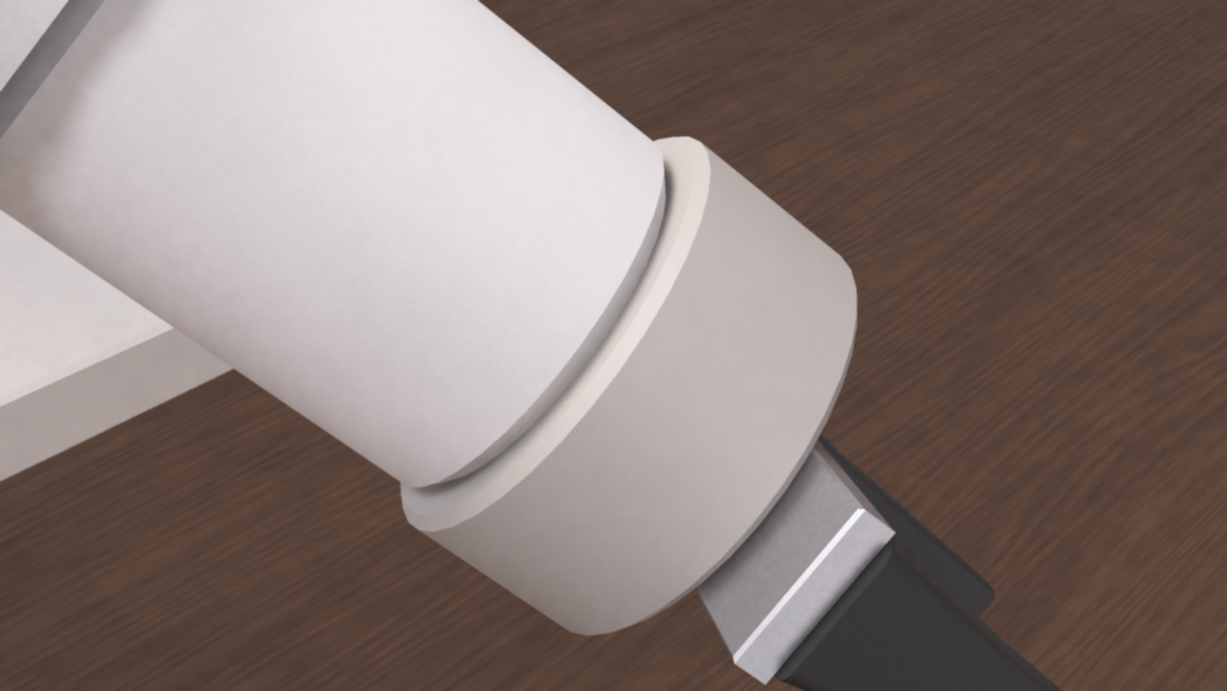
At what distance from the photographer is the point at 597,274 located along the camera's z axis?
0.727 feet

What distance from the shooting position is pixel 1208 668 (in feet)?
5.488

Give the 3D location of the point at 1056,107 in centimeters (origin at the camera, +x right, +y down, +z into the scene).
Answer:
(67.1, -36.0, 275.5)

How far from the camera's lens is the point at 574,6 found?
117.68 inches

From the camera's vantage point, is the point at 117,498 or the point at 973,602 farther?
the point at 117,498

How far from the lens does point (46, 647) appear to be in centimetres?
160.2

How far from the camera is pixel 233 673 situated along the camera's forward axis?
62.56 inches

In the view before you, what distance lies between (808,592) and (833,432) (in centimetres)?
176.6

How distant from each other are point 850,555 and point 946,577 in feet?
0.321

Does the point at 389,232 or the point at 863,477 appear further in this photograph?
the point at 863,477

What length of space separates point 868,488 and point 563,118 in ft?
0.333

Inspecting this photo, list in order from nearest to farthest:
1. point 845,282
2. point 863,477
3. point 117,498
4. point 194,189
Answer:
point 194,189, point 845,282, point 863,477, point 117,498

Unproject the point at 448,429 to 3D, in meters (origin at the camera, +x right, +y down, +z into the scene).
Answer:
(-0.020, 0.010, 0.225)

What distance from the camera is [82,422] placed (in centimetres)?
58.2

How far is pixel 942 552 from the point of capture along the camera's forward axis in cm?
30.5

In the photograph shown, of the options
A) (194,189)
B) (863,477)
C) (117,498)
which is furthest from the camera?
(117,498)

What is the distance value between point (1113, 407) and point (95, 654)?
1.129 meters

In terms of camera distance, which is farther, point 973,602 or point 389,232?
point 973,602

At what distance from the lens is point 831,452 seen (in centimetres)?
29.6

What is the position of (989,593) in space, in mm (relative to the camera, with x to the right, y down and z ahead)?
(64, 42, 309)

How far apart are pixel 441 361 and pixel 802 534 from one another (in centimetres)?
4.8

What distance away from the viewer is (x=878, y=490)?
0.986 feet

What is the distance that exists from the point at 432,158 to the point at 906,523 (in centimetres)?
12.4
